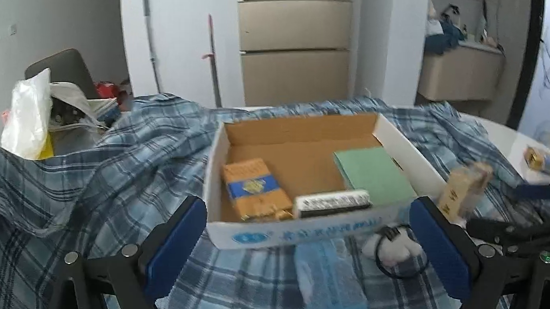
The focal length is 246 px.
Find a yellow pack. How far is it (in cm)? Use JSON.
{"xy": [255, 188], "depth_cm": 24.2}
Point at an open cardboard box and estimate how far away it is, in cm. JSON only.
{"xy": [309, 226], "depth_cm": 19.2}
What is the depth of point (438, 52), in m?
1.270
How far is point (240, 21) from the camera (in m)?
0.997
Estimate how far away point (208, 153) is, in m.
0.326
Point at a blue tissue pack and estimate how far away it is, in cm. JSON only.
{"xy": [334, 285], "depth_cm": 14.6}
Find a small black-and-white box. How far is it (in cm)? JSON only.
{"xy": [332, 203], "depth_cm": 19.7}
